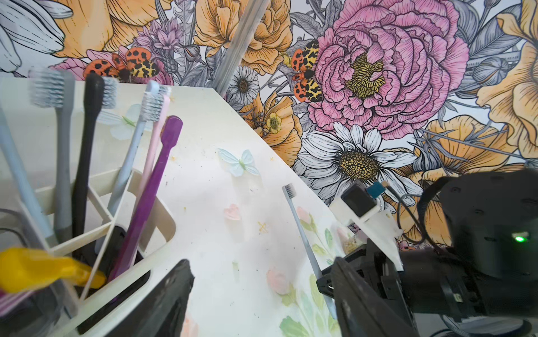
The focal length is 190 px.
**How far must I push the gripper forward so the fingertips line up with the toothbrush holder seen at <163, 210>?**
2.8 inches

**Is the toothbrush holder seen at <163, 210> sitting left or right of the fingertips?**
left

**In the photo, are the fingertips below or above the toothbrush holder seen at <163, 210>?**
below

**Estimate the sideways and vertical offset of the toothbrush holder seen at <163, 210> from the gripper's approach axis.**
3.5 inches left and 0.9 inches down

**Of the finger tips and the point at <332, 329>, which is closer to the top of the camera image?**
the finger tips

